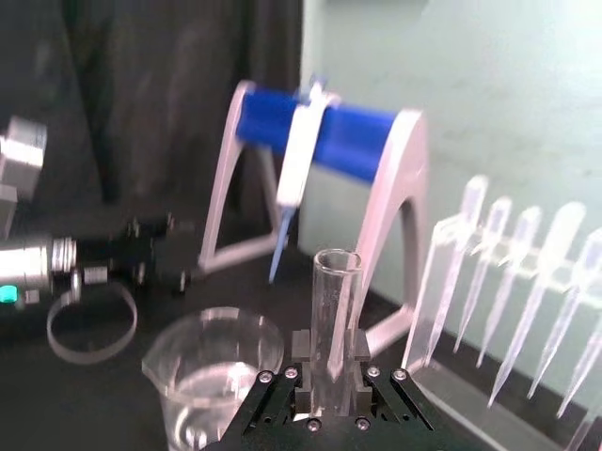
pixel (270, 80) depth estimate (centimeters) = 86.5
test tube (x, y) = (335, 301)
